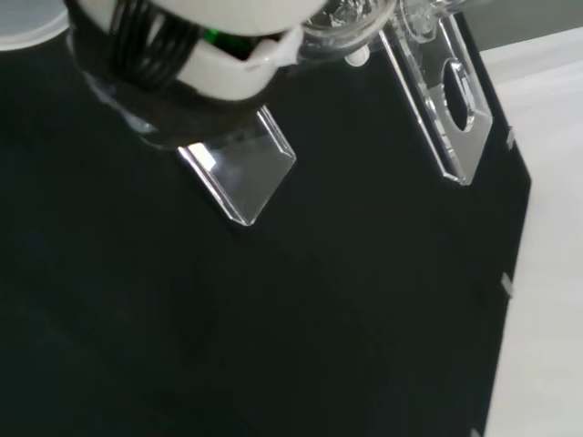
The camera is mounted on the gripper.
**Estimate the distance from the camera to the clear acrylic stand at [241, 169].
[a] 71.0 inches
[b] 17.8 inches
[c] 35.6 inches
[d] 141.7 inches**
b

